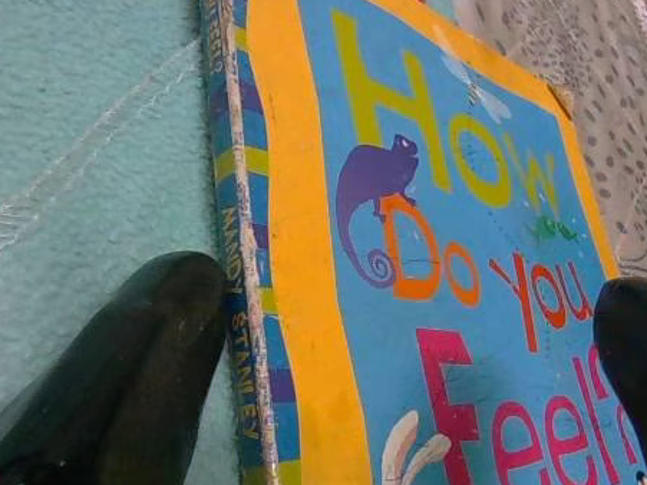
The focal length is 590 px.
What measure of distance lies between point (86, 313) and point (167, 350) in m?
0.025

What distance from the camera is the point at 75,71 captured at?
0.343ft

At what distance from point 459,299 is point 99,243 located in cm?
7.7

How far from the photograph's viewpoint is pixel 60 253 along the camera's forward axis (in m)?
0.094

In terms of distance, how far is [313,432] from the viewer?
0.311ft

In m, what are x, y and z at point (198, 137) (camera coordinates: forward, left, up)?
(0.112, 0.023, 0.020)

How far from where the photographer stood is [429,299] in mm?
126

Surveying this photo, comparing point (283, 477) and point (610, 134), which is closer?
point (283, 477)

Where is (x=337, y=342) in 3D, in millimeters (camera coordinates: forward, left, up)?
(105, -3, -18)

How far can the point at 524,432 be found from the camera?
0.131 m

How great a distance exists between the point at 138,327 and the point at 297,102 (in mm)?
63

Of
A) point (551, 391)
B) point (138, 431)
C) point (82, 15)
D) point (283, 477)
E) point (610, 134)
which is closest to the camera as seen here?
point (138, 431)

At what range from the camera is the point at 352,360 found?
0.105 meters

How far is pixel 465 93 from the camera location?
0.172 meters

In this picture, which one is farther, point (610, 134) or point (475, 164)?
point (610, 134)

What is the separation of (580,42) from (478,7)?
0.267 feet

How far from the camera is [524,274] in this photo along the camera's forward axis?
0.512 feet

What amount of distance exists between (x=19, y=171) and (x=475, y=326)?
0.314ft

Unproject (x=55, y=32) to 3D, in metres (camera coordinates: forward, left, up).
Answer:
(0.105, 0.045, 0.036)

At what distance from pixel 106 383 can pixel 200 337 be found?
2.0cm

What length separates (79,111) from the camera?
0.337 ft

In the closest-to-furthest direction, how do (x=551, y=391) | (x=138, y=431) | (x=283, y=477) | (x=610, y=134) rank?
1. (x=138, y=431)
2. (x=283, y=477)
3. (x=551, y=391)
4. (x=610, y=134)

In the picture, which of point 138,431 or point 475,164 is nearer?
point 138,431
